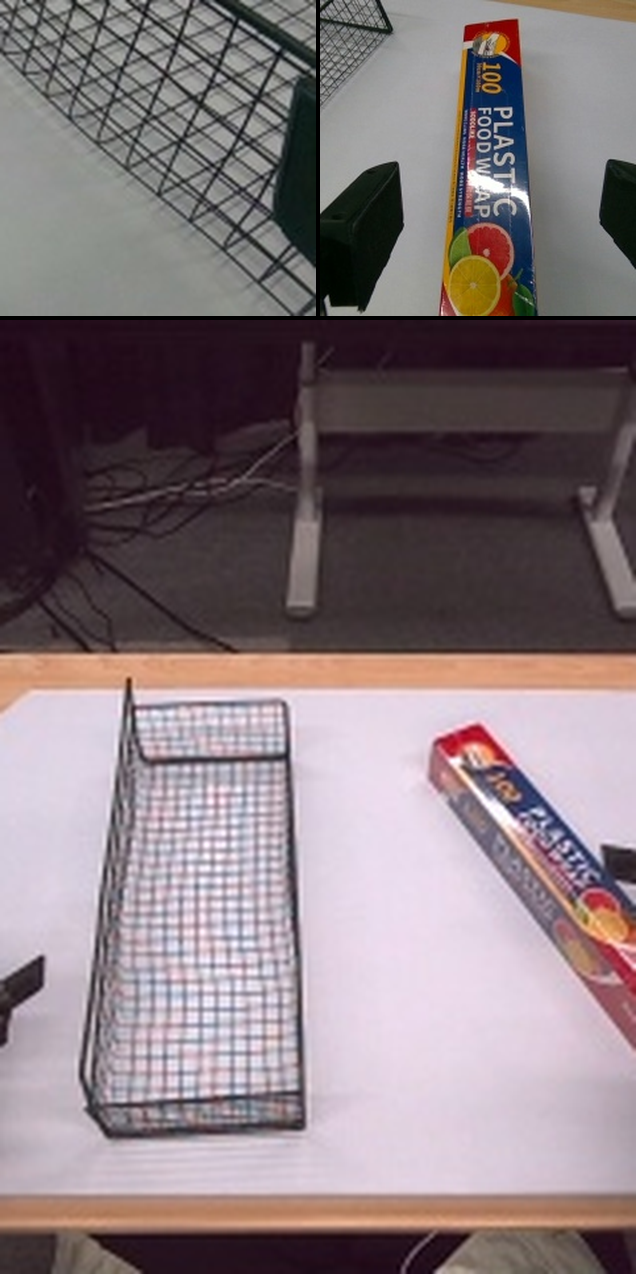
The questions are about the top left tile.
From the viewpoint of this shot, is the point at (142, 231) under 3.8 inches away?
No
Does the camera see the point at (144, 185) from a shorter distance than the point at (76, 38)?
Yes
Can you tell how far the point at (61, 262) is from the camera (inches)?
7.2 inches
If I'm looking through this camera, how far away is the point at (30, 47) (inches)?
9.6 inches
